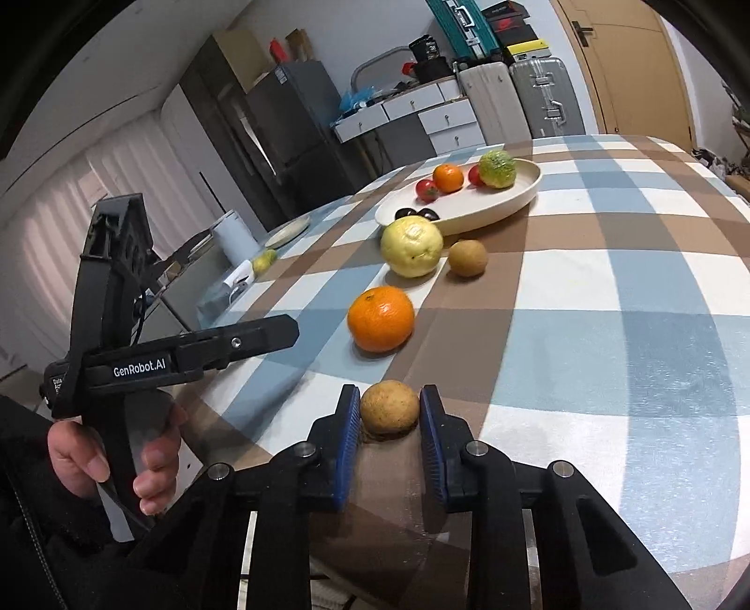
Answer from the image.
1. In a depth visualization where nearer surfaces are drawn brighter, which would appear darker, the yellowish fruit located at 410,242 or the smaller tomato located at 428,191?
The smaller tomato
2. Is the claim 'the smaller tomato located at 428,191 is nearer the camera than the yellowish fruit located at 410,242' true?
No
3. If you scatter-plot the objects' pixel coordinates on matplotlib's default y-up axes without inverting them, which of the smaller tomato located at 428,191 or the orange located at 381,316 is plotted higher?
The orange
